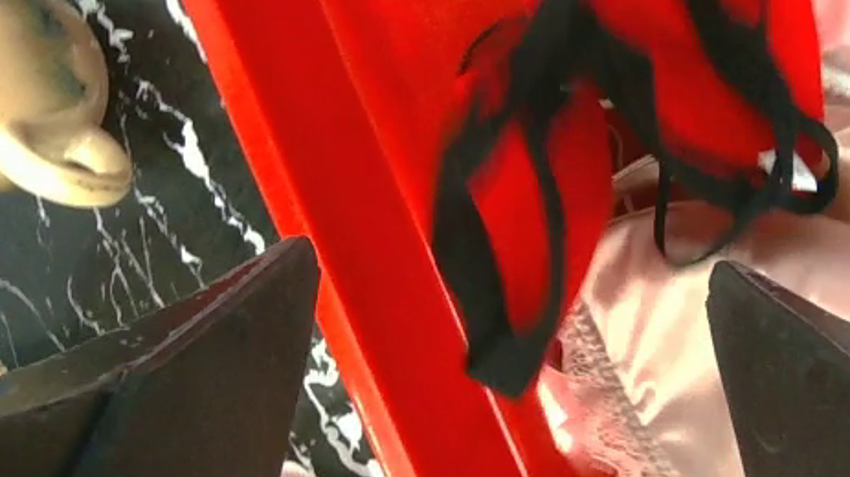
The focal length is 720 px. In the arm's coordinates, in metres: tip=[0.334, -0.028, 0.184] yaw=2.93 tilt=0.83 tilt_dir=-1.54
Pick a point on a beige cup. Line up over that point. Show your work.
Beige cup: at (13, 65)
Spot straight below the gripper: (608, 200)
Error right in the picture ≈ -0.230 m
Error up in the picture ≈ 0.058 m
Picture right, in the arm's axes = (cos(yaw), sin(yaw)) = (cos(2.93), sin(2.93)) = (-0.978, 0.210)
Picture up, in the arm's axes = (-sin(yaw), cos(yaw)) = (-0.210, -0.978)
Move = error right · picture right + error up · picture up = -0.230 · (-0.978, 0.210) + 0.058 · (-0.210, -0.978) = (0.213, -0.105) m
New position = tip + move = (0.334, -0.028) + (0.213, -0.105) = (0.547, -0.133) m
Length of the move = √(0.213² + (-0.105)²) = 0.237 m
Lined up already (within 0.02 m)? 0.237 ≥ 0.02, so no
